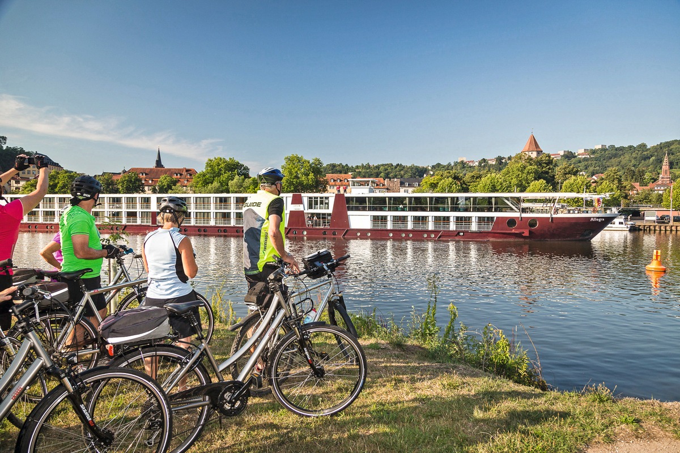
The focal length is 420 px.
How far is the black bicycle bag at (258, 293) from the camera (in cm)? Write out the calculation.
Endpoints: (245, 296), (273, 296)
True size ≈ 31.0 cm
Size in the image = 273 - 245 = 28 px
Depth = focal length · true size / size in the image = 420 · 31.0 / 28 = 465.0 cm
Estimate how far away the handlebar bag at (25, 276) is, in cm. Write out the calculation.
Endpoints: (12, 277), (43, 275)
True size ≈ 32.7 cm
Size in the image = √((43 - 12)² + (277 - 275)²) = 31 px
Depth = focal length · true size / size in the image = 420 · 32.7 / 31 = 443.0 cm
